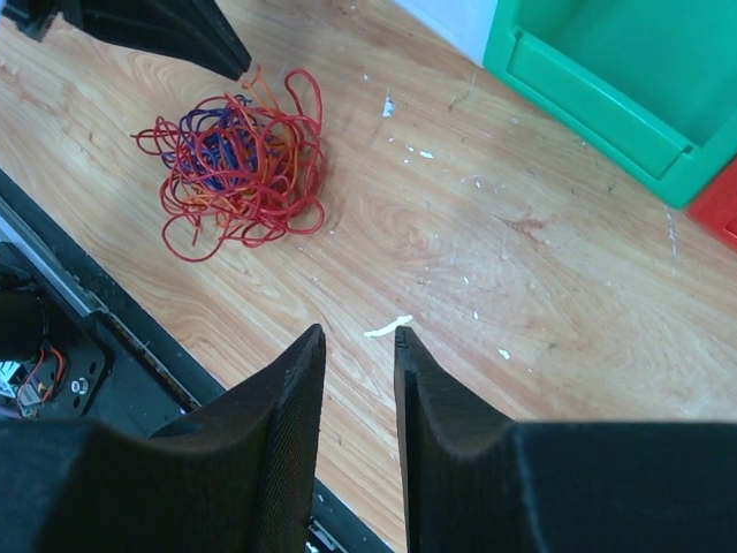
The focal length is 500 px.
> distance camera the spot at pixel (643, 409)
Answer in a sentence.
The spot at pixel (643, 409) is at a depth of 23.9 centimetres.
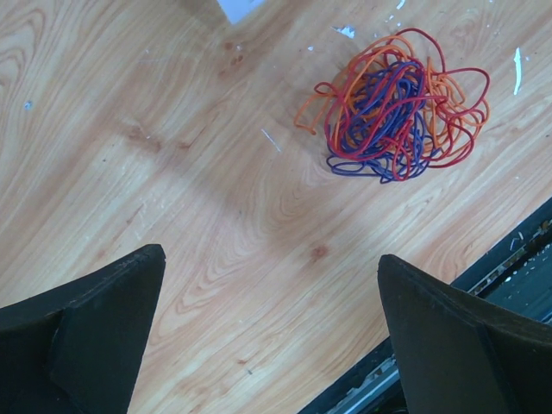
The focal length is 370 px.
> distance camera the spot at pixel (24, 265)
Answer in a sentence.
The spot at pixel (24, 265) is at a depth of 29.9 centimetres.
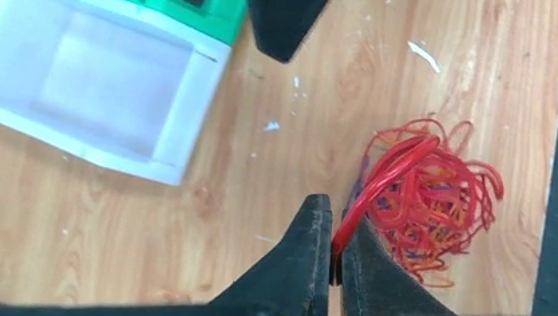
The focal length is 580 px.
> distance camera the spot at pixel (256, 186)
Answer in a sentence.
The spot at pixel (256, 186) is at a depth of 48.6 centimetres.
